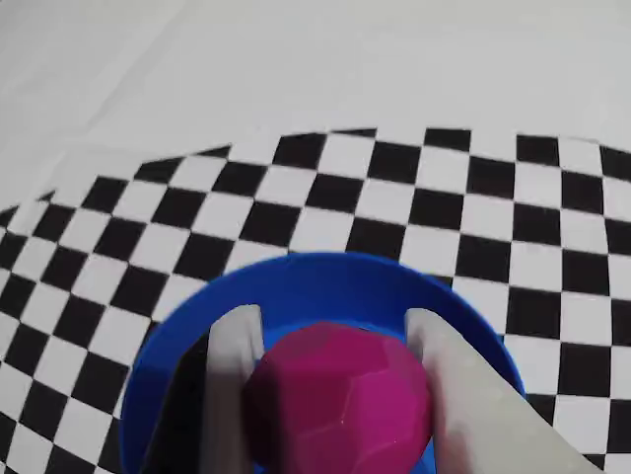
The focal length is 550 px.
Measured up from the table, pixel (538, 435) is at 0.087 m.
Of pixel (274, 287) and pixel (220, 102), pixel (220, 102) is lower.
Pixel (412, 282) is 0.035 m above the table.
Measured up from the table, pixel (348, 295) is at 0.018 m.
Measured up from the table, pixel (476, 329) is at 0.036 m.
